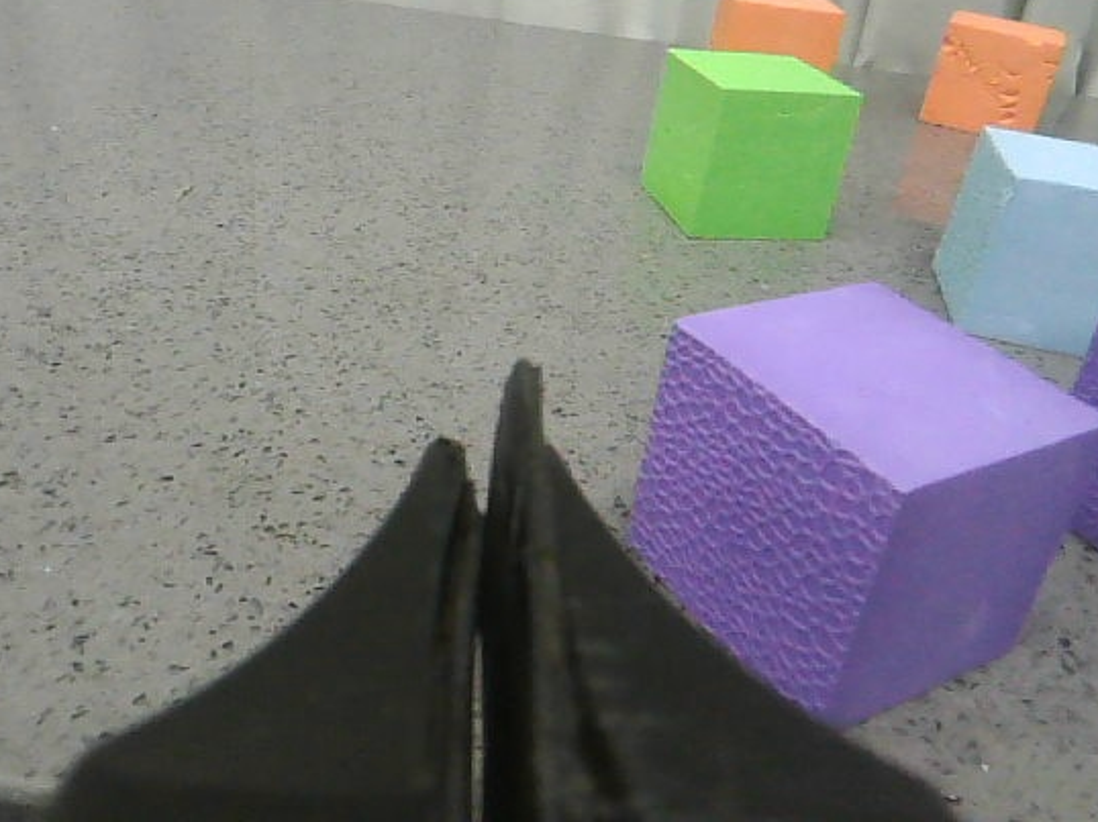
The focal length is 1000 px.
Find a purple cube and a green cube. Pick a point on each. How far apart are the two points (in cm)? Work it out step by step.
Purple cube: pixel (860, 490), depth ≈ 16.8 cm
Green cube: pixel (752, 133), depth ≈ 38.5 cm
Offset across the image ≈ 10.0 cm
Depth offset = 38.5 - 16.8 = 21.7 cm
Straight-line distance = sqrt(offset across the image^2 + depth offset^2) = sqrt(10.0^2 + 21.7^2) = 23.9 cm
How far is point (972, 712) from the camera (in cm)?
19.6
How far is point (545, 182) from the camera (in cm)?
44.0
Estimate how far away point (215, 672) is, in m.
0.184
